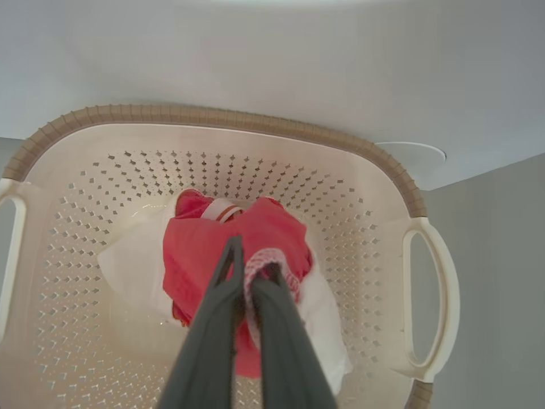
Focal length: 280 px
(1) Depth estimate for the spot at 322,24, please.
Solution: 15.5 centimeters
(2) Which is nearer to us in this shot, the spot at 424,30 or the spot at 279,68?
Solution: the spot at 424,30
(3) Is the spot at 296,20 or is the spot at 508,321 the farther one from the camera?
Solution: the spot at 508,321
